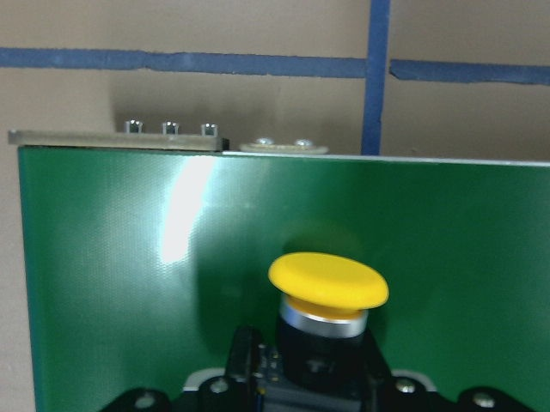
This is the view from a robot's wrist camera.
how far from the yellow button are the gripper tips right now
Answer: roughly 1.7 in
